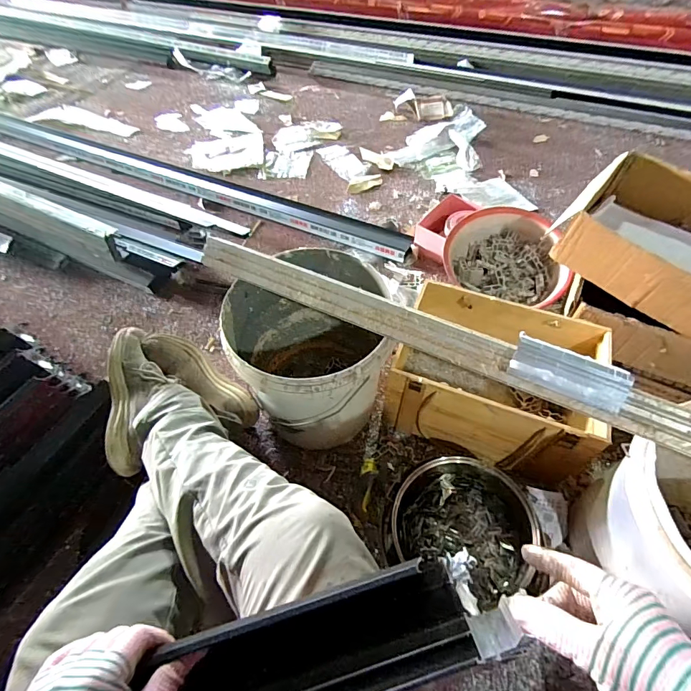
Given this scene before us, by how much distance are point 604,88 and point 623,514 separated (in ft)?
6.893

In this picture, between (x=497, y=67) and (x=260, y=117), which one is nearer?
(x=260, y=117)

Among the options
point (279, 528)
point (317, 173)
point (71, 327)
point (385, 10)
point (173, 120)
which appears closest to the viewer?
point (279, 528)

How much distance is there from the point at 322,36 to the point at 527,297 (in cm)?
212.6

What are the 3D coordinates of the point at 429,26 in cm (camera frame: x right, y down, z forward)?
(46.0, -175.6, 227.2)

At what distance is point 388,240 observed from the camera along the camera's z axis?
1.258 m

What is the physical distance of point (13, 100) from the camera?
6.526ft

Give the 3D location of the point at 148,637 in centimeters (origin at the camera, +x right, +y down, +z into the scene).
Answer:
(-16.0, 23.6, 33.4)

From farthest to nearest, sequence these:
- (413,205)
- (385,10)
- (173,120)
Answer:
(385,10), (173,120), (413,205)

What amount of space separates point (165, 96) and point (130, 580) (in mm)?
2224

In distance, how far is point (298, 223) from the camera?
1330 millimetres

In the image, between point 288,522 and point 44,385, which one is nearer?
point 288,522

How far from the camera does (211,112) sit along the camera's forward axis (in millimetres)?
1918

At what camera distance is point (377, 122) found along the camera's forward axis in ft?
5.936

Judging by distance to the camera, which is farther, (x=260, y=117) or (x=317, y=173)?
(x=260, y=117)

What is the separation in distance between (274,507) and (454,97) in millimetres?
2019

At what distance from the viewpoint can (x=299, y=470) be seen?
0.860 m

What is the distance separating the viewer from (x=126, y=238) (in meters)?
1.130

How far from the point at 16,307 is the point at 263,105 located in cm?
141.3

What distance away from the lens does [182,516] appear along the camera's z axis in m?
0.531

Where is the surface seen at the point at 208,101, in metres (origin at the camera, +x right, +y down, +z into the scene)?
(-0.659, -1.178, 1.990)

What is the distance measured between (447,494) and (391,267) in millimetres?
660

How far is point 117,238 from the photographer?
1109 millimetres
